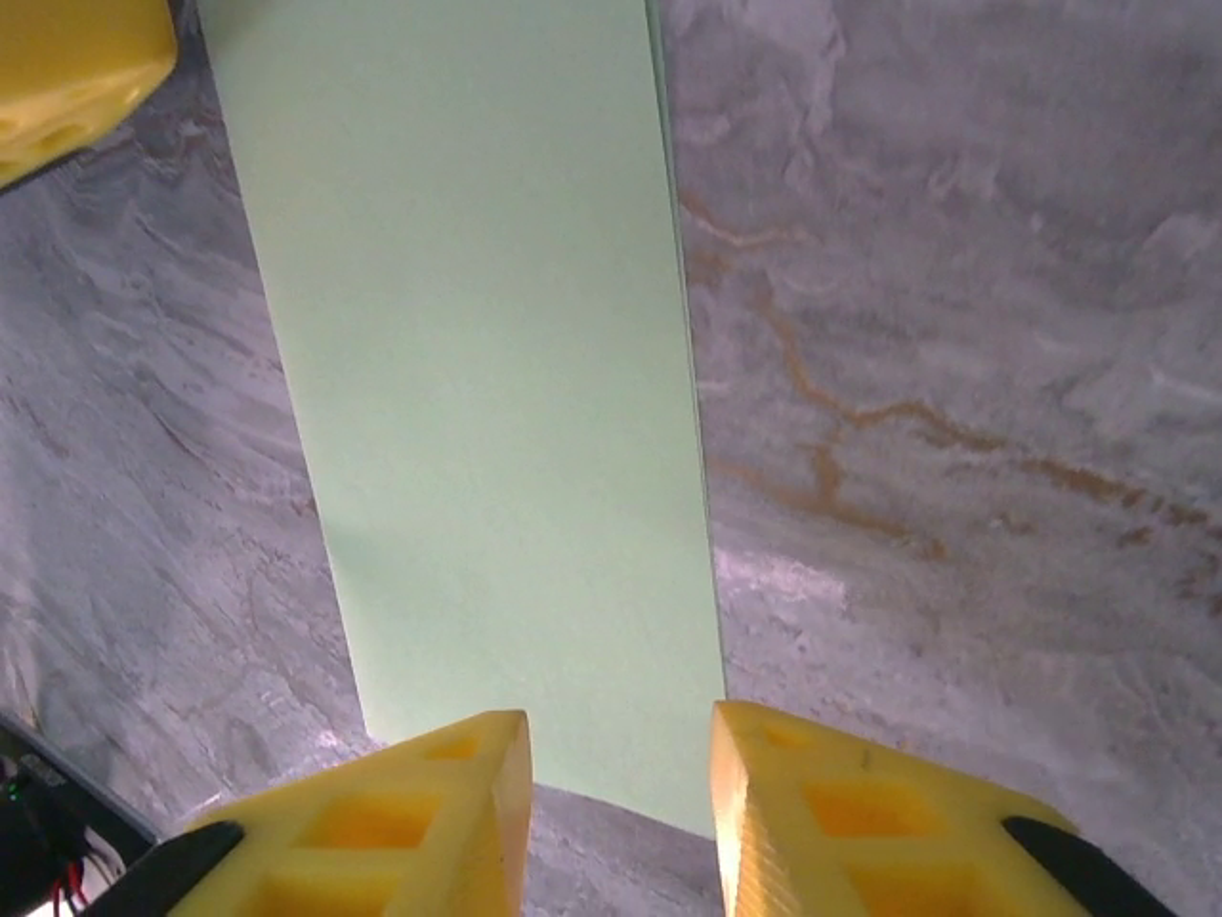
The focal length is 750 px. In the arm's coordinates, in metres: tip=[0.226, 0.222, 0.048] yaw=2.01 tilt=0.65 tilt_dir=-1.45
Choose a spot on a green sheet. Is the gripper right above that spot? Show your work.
Green sheet: at (451, 161)
Spot straight below the gripper: (743, 634)
Error right in the image: about -0.055 m
Error up in the image: about 0.077 m
Image right, in the arm's axes = (cos(yaw), sin(yaw)) = (cos(2.01), sin(2.01)) = (-0.425, 0.905)
Image up, in the arm's axes = (-sin(yaw), cos(yaw)) = (-0.905, -0.425)
Move = error right * image right + error up * image up = -0.055 * (-0.425, 0.905) + 0.077 * (-0.905, -0.425) = (-0.046, -0.082) m
Goal = tip + move = (0.226, 0.222) + (-0.046, -0.082) = (0.180, 0.140) m
Distance to move = sqrt((-0.046)^2 + (-0.082)^2) = 0.094 m
Lined up (within 0.02 m)? 0.094 >= 0.02, so no
